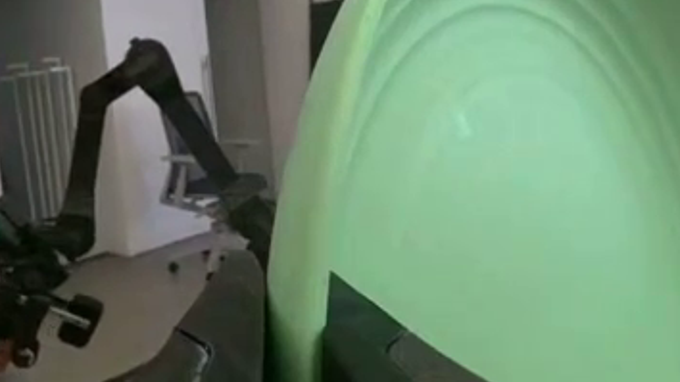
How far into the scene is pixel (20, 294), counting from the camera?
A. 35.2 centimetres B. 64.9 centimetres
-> B
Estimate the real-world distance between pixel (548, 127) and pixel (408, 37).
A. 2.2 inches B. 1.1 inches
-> A
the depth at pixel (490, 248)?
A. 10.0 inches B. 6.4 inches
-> B
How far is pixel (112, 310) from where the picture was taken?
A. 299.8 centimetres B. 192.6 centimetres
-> A
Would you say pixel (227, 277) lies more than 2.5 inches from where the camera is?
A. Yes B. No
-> A
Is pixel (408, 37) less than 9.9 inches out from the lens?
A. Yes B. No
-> A
